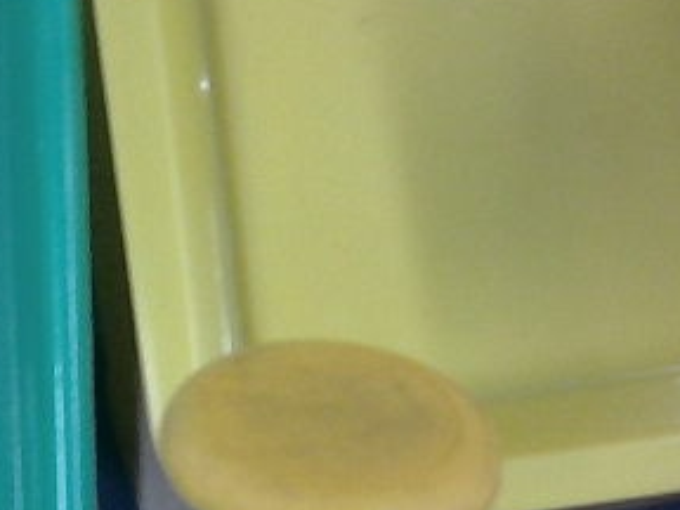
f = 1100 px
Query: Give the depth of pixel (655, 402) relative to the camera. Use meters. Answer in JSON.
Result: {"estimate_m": 0.292}
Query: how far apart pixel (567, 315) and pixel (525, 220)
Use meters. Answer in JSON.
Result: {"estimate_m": 0.028}
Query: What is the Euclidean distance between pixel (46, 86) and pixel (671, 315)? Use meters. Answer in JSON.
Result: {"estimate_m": 0.173}
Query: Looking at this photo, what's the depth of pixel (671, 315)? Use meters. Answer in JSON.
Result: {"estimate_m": 0.304}
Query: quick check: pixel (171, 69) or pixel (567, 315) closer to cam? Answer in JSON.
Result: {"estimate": "pixel (171, 69)"}
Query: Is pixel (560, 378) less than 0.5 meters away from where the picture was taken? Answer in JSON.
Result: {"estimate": true}
